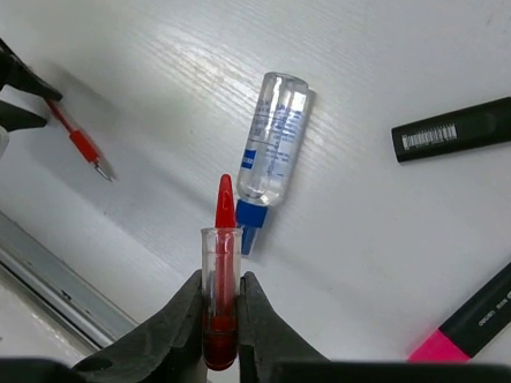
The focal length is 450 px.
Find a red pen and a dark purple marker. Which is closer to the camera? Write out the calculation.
Red pen: at (223, 240), depth: about 12.2 cm
Dark purple marker: at (506, 119), depth: about 27.4 cm
Depths: 12.2 < 27.4
Answer: red pen
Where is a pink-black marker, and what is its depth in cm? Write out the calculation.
Location: (466, 332)
Opposite edges: (467, 302), (496, 335)
Size in the image = sqrt((496 - 467)^2 + (335 - 302)^2) = 44 px
Real size: about 2.6 cm
Depth = focal length * real size / size in the image = 450 * 2.6 / 44 = 26.6 cm
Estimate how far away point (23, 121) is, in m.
0.36
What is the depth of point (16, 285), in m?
0.42
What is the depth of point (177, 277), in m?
0.36
